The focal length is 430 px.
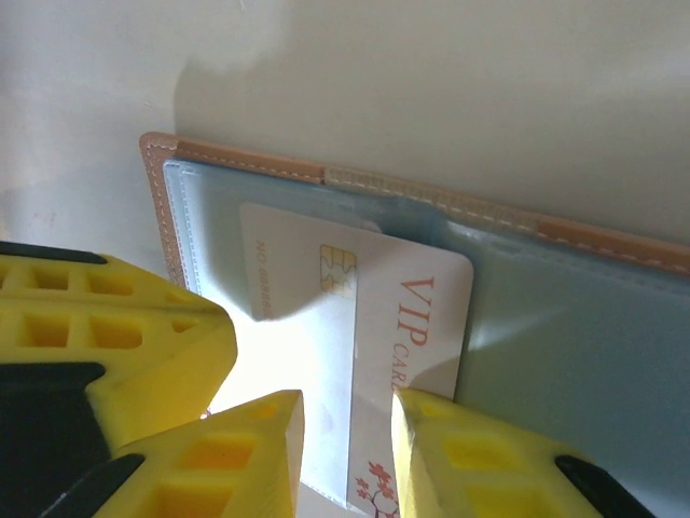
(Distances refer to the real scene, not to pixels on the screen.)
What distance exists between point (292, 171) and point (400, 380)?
5.2 cm

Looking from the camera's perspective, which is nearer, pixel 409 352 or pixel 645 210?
pixel 645 210

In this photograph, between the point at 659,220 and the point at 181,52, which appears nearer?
the point at 659,220

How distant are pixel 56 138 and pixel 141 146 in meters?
0.06

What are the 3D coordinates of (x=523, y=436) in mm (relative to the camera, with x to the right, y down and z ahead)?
(30, 29, 69)

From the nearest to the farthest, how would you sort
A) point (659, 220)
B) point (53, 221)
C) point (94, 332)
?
point (659, 220) → point (94, 332) → point (53, 221)

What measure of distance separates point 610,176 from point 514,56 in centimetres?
2.3

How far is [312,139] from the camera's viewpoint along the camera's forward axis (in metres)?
0.09

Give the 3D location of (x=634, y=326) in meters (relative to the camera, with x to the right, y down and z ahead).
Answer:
(0.044, 0.010, 0.064)

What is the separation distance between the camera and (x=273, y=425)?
73mm

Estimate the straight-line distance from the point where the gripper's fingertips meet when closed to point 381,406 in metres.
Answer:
0.009

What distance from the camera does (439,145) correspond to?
7.6 centimetres

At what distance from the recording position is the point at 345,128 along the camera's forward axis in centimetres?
8.6

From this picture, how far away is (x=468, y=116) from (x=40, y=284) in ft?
0.32

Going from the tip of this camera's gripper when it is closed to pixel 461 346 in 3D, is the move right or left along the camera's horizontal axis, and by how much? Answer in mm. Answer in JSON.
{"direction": "right", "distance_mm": 22}

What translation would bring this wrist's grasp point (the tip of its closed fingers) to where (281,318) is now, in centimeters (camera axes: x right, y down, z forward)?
(-1.7, -1.9, 1.3)

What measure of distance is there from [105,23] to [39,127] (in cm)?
6.8

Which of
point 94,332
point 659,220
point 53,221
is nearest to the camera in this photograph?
point 659,220

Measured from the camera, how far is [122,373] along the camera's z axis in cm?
7.6

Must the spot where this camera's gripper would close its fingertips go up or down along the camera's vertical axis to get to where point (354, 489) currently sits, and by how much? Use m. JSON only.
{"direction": "down", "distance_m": 0.032}

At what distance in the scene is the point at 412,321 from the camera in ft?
0.28

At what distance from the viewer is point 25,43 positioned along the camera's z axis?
5.53 inches

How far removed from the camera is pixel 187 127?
112 millimetres

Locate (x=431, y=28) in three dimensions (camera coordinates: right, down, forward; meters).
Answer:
(0.015, -0.038, 0.069)

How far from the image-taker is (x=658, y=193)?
0.200ft

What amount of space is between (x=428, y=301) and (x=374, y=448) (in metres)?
0.05
